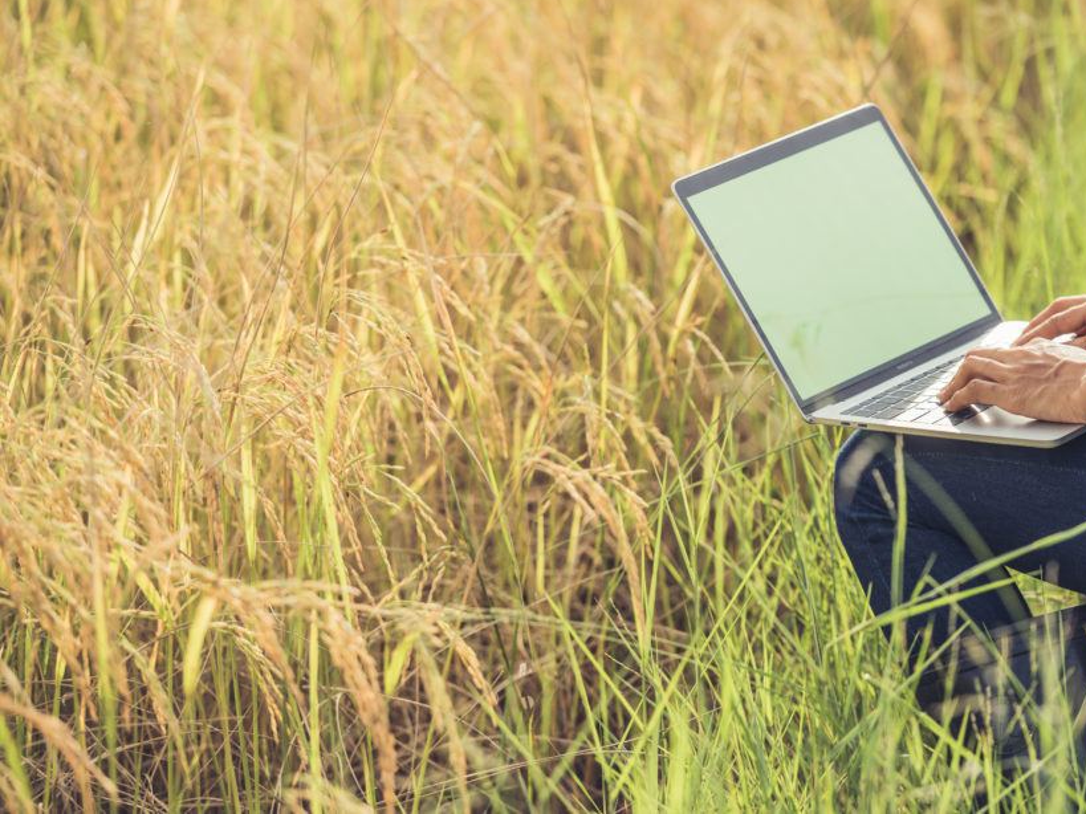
From the camera's viewpoint, the closer of the laptop and the spot at 722,342 is the laptop.
The camera is separated from the spot at 828,182 by 169 centimetres.
The spot at 891,558 and the laptop at 853,280 are 28 centimetres apart.
The range from the camera to the spot at 891,558 is 150 centimetres.
The scene depth at the spot at 806,223 is 166 centimetres.
